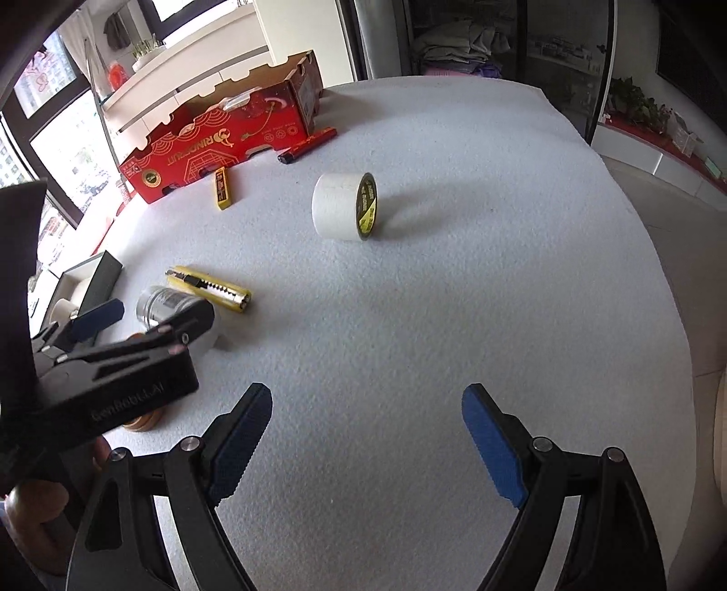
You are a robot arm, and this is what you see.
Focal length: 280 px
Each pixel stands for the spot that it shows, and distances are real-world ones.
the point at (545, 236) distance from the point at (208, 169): 396 millimetres
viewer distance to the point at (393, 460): 129 millimetres
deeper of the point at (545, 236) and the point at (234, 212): the point at (234, 212)
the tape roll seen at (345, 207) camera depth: 162 millimetres
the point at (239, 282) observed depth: 201 millimetres
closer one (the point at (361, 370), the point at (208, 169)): the point at (361, 370)
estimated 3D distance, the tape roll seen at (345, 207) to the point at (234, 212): 153 millimetres
